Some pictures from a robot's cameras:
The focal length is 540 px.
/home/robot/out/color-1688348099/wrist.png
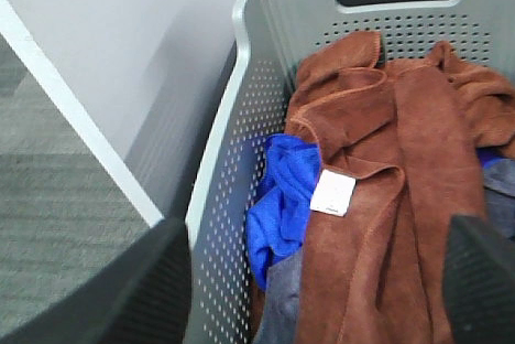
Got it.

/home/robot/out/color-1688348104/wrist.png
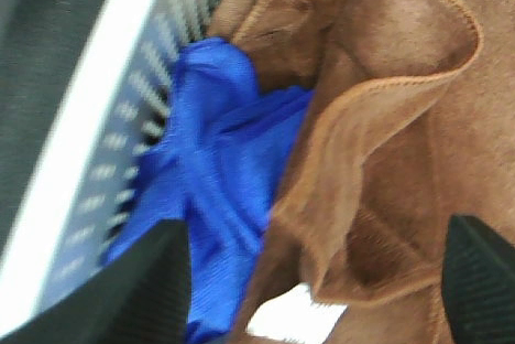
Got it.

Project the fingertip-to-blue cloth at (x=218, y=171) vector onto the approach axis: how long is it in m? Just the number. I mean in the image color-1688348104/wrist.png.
0.095

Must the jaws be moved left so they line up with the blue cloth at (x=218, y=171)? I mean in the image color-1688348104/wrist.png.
Yes.

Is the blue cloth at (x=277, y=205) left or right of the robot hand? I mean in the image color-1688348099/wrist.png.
left

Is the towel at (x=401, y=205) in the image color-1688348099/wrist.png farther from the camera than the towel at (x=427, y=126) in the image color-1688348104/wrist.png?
Yes.

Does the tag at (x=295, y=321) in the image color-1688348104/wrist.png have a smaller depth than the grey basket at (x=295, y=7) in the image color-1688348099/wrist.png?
Yes.

